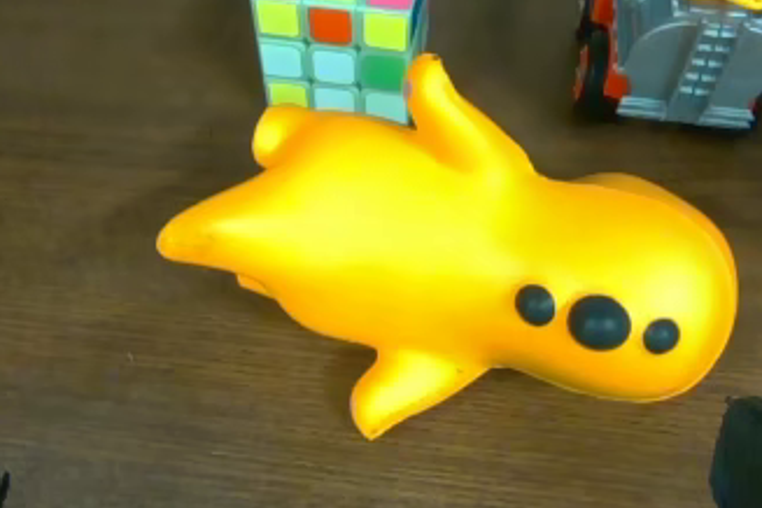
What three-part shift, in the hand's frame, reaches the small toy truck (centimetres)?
Right: 9.5 cm; up: 1.7 cm; forward: 15.6 cm.

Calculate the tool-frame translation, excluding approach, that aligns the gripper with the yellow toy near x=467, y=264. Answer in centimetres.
Right: 2.6 cm; down: 3.0 cm.

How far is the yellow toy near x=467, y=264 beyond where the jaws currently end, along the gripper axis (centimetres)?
8.7 cm.

